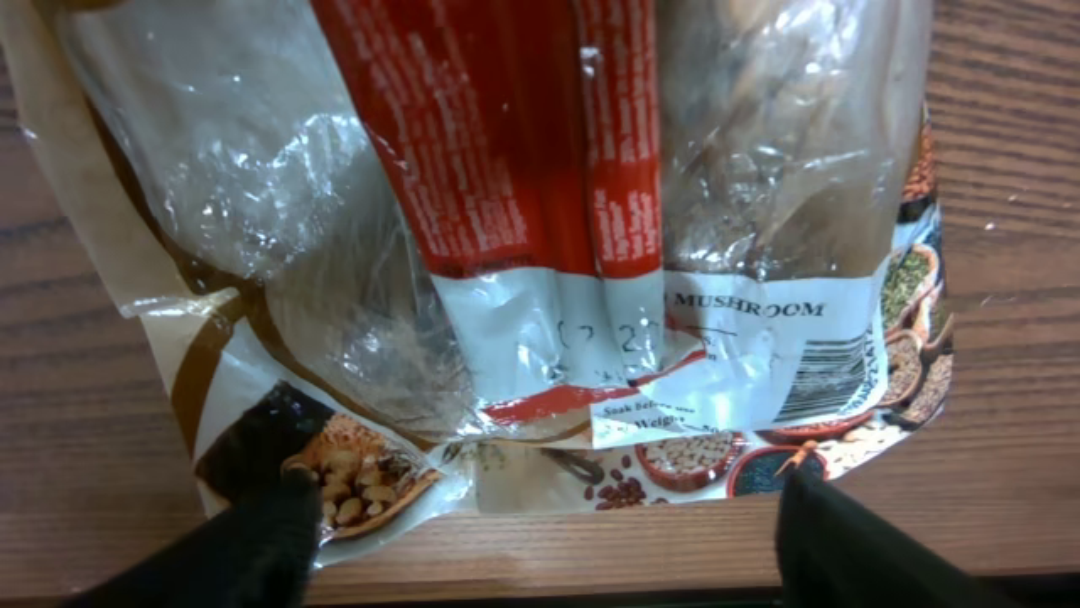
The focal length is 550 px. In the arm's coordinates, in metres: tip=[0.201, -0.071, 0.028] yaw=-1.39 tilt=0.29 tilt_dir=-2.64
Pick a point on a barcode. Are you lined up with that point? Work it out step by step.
Barcode: at (831, 377)
Going straight down, the gripper lands at: (532, 448)
Error right in the image ≈ 0.047 m
Error up in the image ≈ 0.023 m
Image right, in the arm's axes = (cos(yaw), sin(yaw)) = (cos(-1.39), sin(-1.39)) = (0.180, -0.984)
Image up, in the arm's axes = (-sin(yaw), cos(yaw)) = (0.984, 0.180)
Move = error right × image right + error up × image up = 0.047 × (0.180, -0.984) + 0.023 × (0.984, 0.180) = (0.031, -0.042) m
Target = tip + move = (0.201, -0.071) + (0.031, -0.042) = (0.232, -0.113) m
Length of the move = √(0.031² + (-0.042)²) = 0.052 m
Lined up (within 0.02 m)? 0.052 ≥ 0.02, so no
